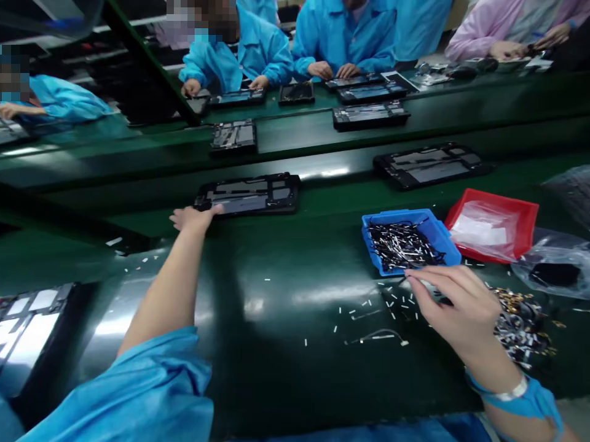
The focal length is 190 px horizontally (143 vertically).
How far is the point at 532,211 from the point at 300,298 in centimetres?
42.6

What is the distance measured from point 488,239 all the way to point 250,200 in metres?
0.486

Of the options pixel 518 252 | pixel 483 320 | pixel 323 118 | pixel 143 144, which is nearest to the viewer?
pixel 483 320

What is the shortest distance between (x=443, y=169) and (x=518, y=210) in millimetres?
194

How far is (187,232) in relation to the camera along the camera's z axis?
359 millimetres

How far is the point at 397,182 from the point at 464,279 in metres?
0.323

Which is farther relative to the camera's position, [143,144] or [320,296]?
[143,144]

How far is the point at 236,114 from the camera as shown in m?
0.917

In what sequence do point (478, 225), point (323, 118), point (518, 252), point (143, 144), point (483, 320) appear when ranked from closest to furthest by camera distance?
point (483, 320), point (518, 252), point (478, 225), point (323, 118), point (143, 144)

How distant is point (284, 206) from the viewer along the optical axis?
43.8cm

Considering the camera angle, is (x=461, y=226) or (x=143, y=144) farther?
(x=143, y=144)

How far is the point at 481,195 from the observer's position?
31.2cm

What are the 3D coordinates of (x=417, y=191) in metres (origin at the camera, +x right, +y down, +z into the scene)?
(0.281, -0.090, 0.411)

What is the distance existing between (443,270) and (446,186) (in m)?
0.336

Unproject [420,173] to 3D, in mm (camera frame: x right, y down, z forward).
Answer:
(298, -149, 425)

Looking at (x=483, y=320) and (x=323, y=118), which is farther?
(x=323, y=118)

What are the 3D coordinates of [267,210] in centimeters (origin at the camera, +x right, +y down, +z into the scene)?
(-6.1, -3.1, 44.0)

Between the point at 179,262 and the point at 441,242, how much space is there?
0.418 meters

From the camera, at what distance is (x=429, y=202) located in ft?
1.289

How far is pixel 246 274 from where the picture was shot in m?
0.373

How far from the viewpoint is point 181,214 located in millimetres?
436

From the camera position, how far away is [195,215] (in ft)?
1.322

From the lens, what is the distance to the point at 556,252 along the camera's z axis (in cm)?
24.4
